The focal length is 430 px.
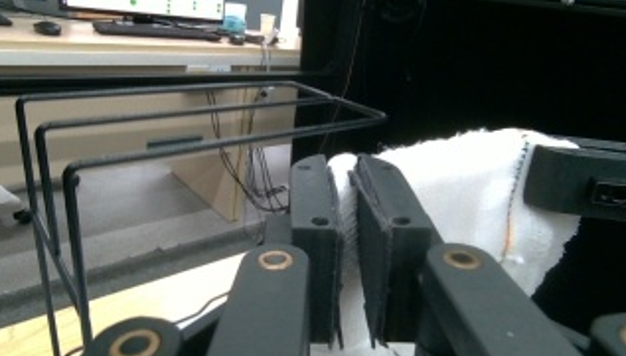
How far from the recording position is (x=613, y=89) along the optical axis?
1013 mm

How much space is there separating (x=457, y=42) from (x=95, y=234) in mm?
1442

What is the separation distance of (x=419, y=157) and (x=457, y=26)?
51.60 inches

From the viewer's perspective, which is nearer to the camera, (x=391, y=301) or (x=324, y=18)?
(x=391, y=301)

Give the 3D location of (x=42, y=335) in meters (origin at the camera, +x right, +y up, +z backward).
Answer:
(-0.276, -0.160, -0.427)

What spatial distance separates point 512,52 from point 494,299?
1286mm

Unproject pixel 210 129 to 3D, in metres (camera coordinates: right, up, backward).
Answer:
(-0.389, 0.183, -1.604)

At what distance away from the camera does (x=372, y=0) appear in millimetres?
1378

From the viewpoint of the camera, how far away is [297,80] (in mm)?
1344

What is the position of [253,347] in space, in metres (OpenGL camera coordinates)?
(-0.007, -0.021, -0.054)

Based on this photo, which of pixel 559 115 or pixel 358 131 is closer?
pixel 559 115

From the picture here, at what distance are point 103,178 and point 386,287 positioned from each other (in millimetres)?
2155

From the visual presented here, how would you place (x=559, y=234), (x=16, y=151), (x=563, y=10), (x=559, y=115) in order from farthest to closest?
1. (x=16, y=151)
2. (x=559, y=115)
3. (x=563, y=10)
4. (x=559, y=234)

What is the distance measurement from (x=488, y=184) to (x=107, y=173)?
7.113 feet

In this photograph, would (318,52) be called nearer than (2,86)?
No

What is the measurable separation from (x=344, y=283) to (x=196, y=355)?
0.040m

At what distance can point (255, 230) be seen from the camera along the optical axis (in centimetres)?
180.8

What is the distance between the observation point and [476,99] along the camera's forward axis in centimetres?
129.7

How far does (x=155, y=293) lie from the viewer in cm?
51.0

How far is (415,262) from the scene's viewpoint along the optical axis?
0.264ft

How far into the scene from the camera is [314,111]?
1499 mm

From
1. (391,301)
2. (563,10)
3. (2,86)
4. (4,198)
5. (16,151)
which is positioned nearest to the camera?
(391,301)

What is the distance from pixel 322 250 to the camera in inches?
3.27
